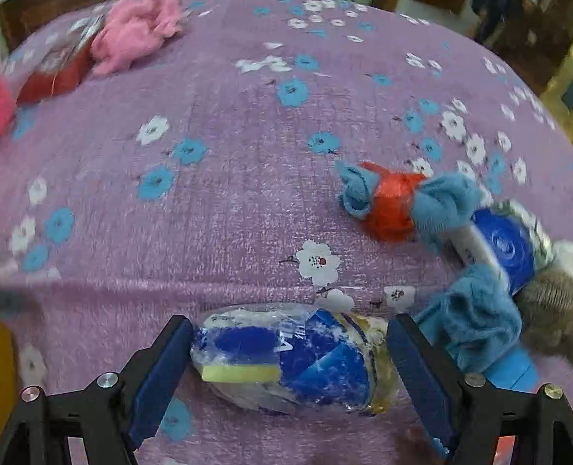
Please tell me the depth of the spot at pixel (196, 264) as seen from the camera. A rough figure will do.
136 mm
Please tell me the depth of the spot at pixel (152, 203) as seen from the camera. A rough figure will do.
150 mm
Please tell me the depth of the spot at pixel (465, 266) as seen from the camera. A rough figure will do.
152 mm
